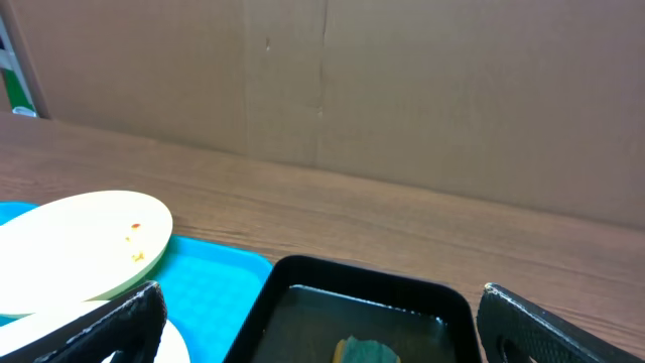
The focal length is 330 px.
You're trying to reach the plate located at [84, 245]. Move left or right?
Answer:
My answer: left.
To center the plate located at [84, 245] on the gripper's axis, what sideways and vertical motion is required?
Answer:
You'd move 276 mm left and 154 mm down.
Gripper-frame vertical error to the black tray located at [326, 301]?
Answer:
Go 181 mm down.
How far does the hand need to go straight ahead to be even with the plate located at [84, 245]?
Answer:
Around 237 mm forward.
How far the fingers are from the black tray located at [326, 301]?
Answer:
Close to 256 mm.
